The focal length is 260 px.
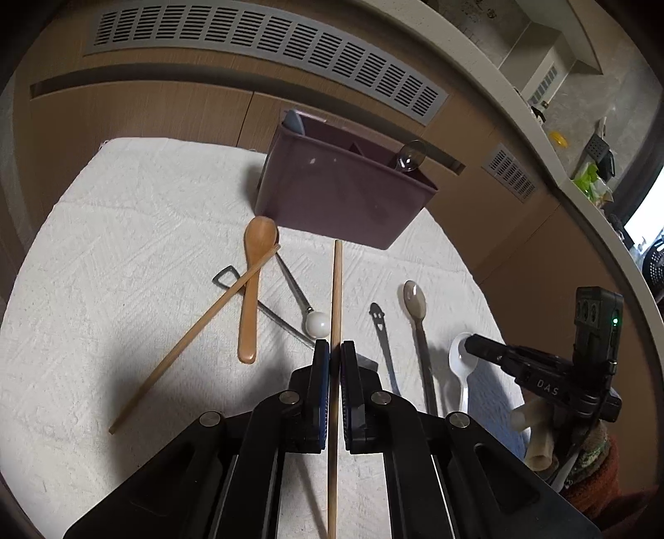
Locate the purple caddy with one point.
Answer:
(344,195)

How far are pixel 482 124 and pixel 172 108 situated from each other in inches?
21.92

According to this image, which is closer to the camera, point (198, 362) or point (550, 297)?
point (198, 362)

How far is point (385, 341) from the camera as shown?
0.24 metres

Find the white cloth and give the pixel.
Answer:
[103, 248]

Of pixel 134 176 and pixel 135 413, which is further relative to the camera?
pixel 134 176

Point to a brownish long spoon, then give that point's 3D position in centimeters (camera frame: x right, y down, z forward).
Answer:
(416,319), at (9.2, 4.2, 26.8)

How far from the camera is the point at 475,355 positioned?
21.4cm

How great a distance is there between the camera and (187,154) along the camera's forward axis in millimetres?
280

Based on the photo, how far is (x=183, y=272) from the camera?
18.5 centimetres

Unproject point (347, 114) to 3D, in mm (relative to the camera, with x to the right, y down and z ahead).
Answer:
(24, -268, 350)

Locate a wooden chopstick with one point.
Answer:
[335,290]

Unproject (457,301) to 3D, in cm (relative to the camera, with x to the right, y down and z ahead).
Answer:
(17.9, 3.0, 33.6)

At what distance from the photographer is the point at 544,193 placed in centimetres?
58.1

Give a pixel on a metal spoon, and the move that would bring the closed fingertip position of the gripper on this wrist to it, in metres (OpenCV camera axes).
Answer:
[409, 157], offset (0.098, -0.192, 0.160)

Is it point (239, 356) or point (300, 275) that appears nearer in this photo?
point (239, 356)

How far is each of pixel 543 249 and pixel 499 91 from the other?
0.55m

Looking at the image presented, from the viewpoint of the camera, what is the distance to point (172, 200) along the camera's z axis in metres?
0.22

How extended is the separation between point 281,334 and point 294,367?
2.9 cm

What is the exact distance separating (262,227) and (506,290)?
840 millimetres

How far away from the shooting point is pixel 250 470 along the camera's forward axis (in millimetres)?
43

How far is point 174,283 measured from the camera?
0.18 meters

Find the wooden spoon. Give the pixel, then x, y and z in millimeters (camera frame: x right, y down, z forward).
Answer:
(253,285), at (-64, 4, 201)
